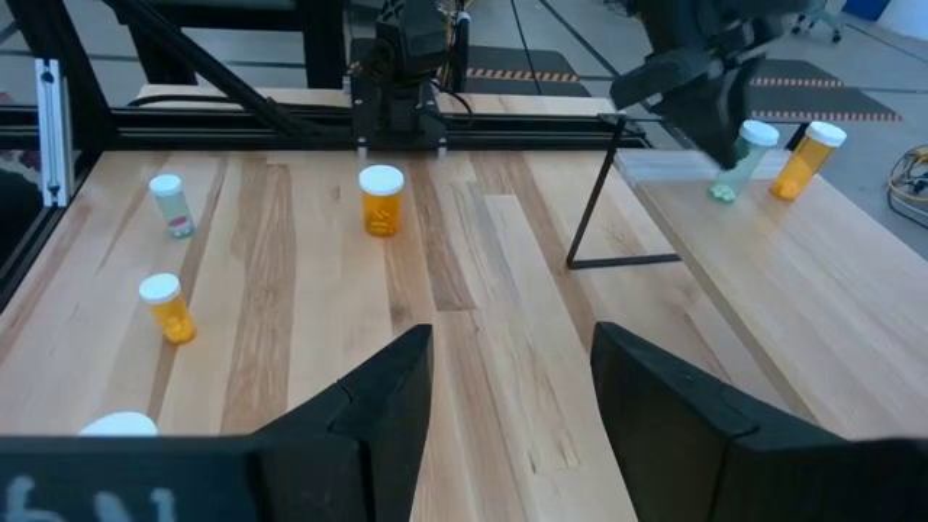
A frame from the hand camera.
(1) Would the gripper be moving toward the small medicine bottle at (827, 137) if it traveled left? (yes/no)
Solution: no
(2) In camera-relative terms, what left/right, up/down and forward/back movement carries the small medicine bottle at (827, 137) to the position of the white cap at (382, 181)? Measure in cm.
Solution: 36.8 cm left; 1.5 cm down; 12.2 cm forward
